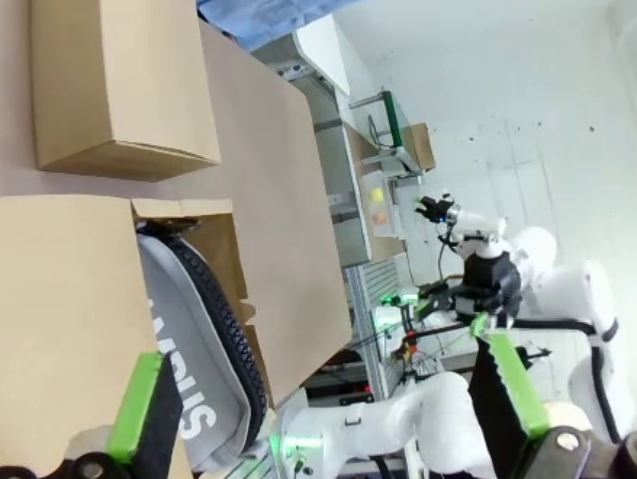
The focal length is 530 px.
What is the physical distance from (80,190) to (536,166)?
4369mm

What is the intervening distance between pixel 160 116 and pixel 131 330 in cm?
19.1

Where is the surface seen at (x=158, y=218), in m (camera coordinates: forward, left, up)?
(0.415, 0.130, 0.017)

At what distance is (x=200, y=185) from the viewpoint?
67.4 cm

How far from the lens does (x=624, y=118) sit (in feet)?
13.066

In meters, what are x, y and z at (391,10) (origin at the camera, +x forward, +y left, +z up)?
(3.676, -0.556, 1.710)

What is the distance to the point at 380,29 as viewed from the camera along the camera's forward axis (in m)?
3.956

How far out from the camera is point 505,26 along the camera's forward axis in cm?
404.6

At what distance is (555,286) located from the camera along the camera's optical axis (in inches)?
32.91

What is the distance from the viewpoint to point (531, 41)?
4.130 meters

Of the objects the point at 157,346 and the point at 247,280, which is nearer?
the point at 157,346

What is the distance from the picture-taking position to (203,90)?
1.708 ft

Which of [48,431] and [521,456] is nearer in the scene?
[521,456]

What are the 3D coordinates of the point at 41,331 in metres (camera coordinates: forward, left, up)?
(0.251, 0.147, -0.050)

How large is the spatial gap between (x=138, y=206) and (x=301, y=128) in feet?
2.600

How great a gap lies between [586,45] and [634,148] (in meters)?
0.994

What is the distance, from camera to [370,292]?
7.502 feet

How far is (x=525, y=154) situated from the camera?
4.249 metres

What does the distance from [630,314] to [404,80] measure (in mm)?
2908

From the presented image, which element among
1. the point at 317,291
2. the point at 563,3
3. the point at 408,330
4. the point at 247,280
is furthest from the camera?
the point at 563,3

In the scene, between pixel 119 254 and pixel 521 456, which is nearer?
pixel 521 456

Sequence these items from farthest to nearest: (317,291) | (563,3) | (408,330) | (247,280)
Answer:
(563,3), (408,330), (317,291), (247,280)

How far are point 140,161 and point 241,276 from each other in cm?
17.2
